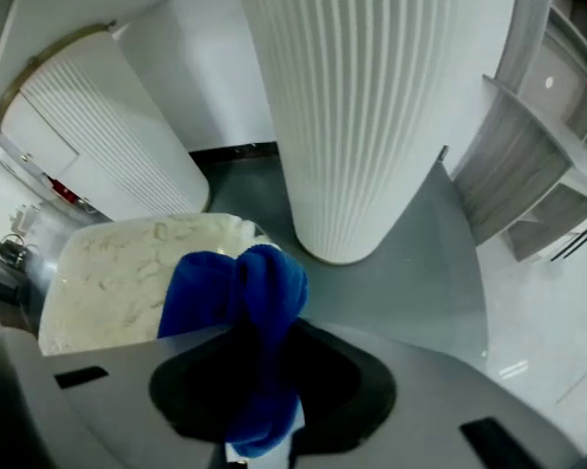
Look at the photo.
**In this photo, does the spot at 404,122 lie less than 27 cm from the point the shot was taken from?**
yes

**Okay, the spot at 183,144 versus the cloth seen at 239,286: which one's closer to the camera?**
cloth seen at 239,286

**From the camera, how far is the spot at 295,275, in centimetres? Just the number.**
10.2

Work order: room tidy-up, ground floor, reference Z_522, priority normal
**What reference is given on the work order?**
Z_522

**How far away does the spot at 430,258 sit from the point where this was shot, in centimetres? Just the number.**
50.7

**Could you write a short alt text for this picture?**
A gripper holds a blue cloth over a marble-look surface, with white ribbed furniture nearby.

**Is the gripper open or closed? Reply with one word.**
Closed

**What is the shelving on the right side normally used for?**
It is normally used for storing or displaying things.

